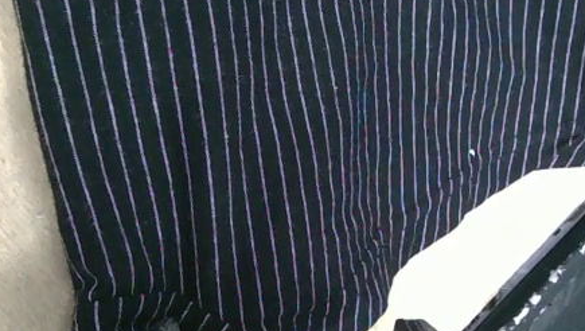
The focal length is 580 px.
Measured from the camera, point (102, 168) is 135 mm away.
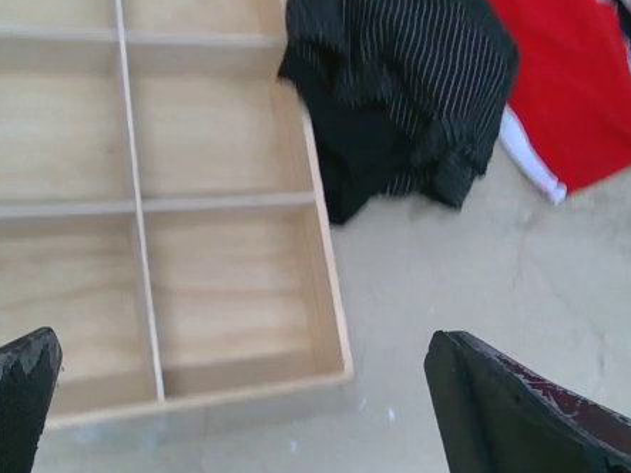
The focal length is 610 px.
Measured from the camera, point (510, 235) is 486 mm away.
